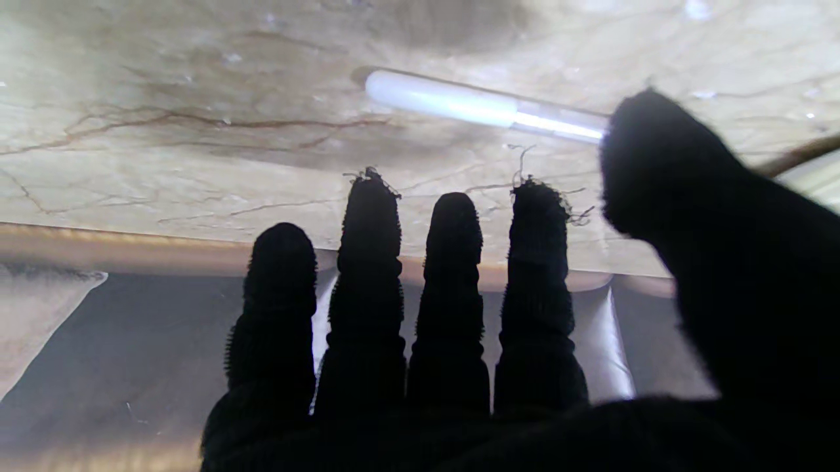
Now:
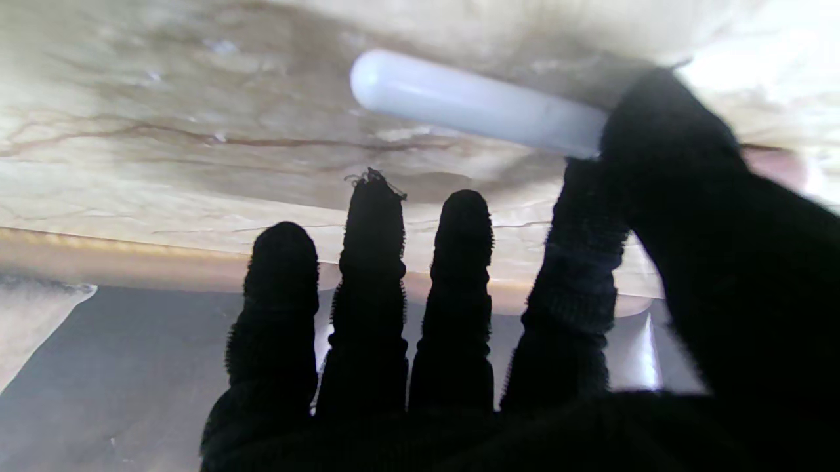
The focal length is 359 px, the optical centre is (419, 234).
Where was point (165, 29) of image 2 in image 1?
[199, 48]
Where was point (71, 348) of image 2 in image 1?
[87, 327]
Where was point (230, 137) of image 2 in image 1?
[233, 121]
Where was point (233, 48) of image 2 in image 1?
[239, 59]
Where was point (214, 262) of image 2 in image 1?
[211, 250]
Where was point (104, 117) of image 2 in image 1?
[145, 109]
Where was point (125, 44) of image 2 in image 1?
[172, 58]
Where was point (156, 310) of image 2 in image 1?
[161, 293]
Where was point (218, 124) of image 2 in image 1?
[225, 111]
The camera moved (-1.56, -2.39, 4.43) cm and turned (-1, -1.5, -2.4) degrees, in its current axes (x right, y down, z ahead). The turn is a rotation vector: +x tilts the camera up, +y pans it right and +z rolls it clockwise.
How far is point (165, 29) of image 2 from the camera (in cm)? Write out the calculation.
Same point in image 1: (199, 48)
Lens distortion: small
Corrected for the turn = (199, 48) rotated by (1, 1.5, 2.4) degrees = (218, 34)
Shift in x = 218 - 165 = 53 px
Pixels from centre = 218 - 419 = -201 px
Depth = (focal length * move right - pixels from centre * move ahead) / shift = (359 * (-1.56) - (-201) * 4.43) / 53 = (-560.04 - (-890.43)) / 53 = 330.39 / 53 = 6.2 cm
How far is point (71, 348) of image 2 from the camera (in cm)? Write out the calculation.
Same point in image 1: (87, 327)
Lens distortion: small
Corrected for the turn = (87, 327) rotated by (1, 1.5, 2.4) degrees = (102, 305)
Shift in y = 305 - 348 = -43 px
Pixels from centre = 305 - 234 = 71 px
Depth = (focal length * move down - pixels from centre * move ahead) / shift = (359 * (-2.39) - 71 * 4.43) / (-43) = (-858.01 - 314.53) / (-43) = -1172.54 / (-43) = 27.3 cm
